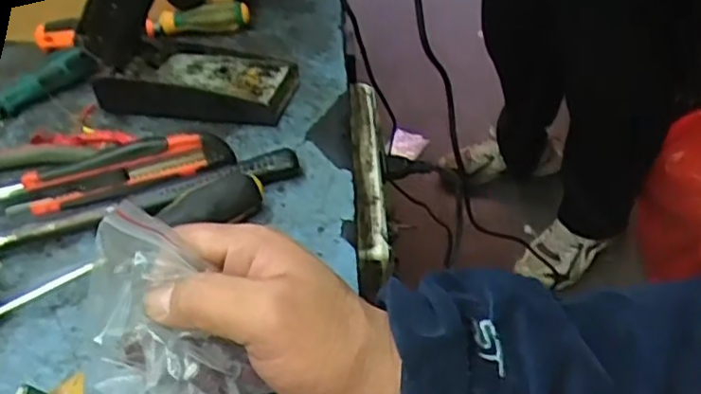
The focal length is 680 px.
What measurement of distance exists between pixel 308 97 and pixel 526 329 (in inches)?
12.51

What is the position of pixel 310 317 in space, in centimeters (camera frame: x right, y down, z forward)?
(-1.8, 5.3, 30.1)

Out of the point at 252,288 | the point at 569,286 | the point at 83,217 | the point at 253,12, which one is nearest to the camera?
the point at 252,288

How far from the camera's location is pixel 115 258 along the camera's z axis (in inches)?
12.25

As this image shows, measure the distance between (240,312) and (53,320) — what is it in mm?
189

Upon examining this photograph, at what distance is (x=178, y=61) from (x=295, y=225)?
0.237 metres

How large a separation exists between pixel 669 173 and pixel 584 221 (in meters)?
0.241

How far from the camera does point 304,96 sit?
586 millimetres

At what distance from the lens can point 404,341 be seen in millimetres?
304

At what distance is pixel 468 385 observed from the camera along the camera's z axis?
310mm

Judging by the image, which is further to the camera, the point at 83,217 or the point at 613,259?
the point at 613,259

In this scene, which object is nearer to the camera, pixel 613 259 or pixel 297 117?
pixel 297 117

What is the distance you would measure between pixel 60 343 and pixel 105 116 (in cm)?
24.2

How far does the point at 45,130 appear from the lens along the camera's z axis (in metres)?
0.582

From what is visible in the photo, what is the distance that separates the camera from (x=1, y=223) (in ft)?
1.598

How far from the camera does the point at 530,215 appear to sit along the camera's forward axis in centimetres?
165.8

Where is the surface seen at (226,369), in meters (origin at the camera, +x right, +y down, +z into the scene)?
(-0.057, 0.079, 0.313)

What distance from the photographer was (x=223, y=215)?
456mm

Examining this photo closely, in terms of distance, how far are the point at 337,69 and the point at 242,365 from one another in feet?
1.163

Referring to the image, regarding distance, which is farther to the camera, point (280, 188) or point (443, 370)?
point (280, 188)

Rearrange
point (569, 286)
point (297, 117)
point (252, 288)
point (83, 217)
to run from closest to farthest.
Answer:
point (252, 288)
point (83, 217)
point (297, 117)
point (569, 286)

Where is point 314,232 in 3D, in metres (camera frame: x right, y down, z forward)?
(-0.024, 0.024, 0.460)

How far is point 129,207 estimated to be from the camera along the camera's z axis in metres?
0.301
